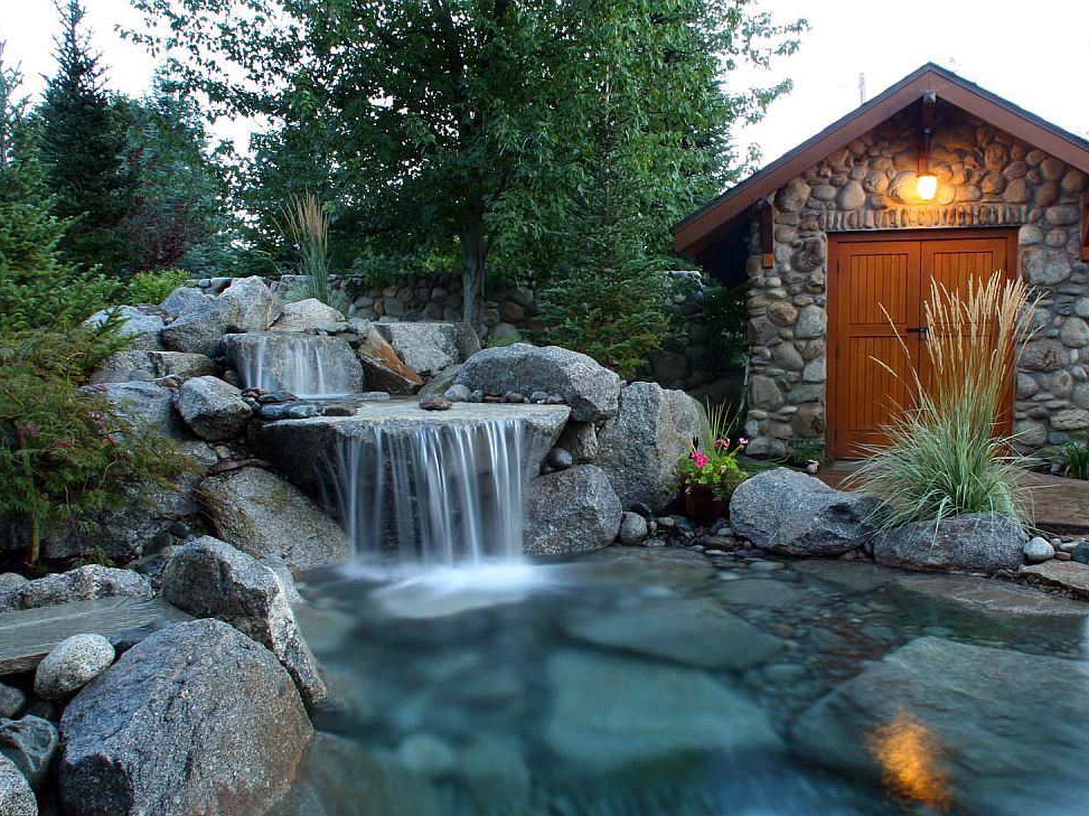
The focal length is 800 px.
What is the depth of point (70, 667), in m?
2.38
